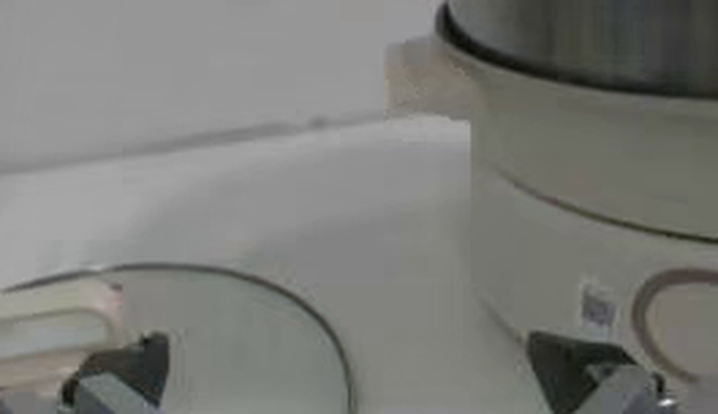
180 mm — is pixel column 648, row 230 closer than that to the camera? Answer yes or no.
no
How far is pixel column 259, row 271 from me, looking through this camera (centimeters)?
The camera is 54.1 cm from pixel column 259, row 271.
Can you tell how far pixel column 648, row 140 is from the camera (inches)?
Approximately 13.0 in.
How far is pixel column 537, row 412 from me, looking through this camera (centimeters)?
The camera is 40.3 cm from pixel column 537, row 412.
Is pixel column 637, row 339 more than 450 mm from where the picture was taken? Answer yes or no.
no
